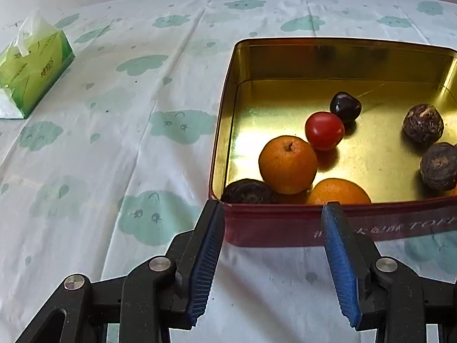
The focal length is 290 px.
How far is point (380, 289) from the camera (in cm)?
6.9
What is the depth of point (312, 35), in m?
0.375
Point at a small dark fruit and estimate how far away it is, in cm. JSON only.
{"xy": [441, 167], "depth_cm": 19.2}
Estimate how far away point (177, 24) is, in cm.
41.3
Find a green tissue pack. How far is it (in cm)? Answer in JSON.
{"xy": [40, 53], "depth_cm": 29.2}
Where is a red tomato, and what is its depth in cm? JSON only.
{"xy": [324, 128], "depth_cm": 22.3}
